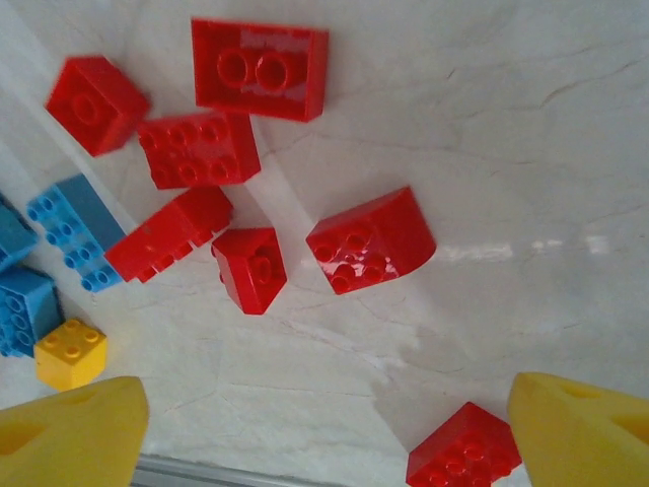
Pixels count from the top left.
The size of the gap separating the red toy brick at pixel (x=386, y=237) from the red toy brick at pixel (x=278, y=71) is 0.041 meters.
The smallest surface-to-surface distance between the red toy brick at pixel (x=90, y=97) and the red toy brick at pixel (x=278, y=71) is 0.039 meters.
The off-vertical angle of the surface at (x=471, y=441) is 76°.
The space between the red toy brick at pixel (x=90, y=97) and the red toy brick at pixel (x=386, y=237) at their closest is 0.095 meters.
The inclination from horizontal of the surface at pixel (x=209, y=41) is 38°.
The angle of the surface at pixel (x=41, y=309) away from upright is 2°.
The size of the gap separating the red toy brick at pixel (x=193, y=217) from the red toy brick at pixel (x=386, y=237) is 0.045 meters.
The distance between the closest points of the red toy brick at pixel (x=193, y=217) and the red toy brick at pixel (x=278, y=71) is 0.041 meters.
